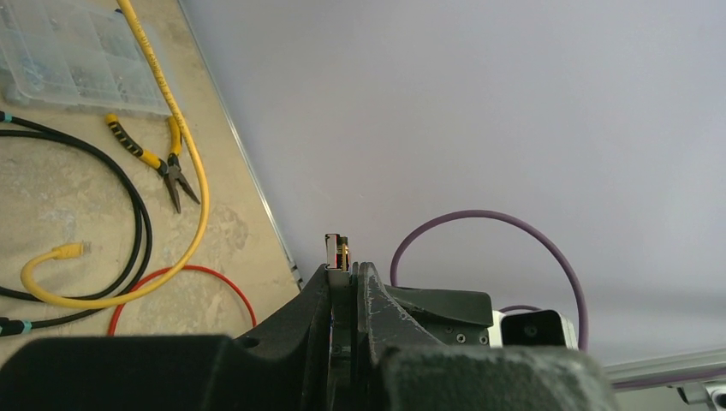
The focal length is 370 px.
As far as I can tell, the surface at [669, 179] is 21.6in from the camera.
The image puts the surface at [532, 214] at a depth of 24.6in.
The surface at [294, 109] appears at a camera distance of 28.1in.
Looking through the camera, the surface at [338, 114] is about 27.1in away.
The distance of the surface at [140, 216] from the surface at [677, 119] is about 29.6in.
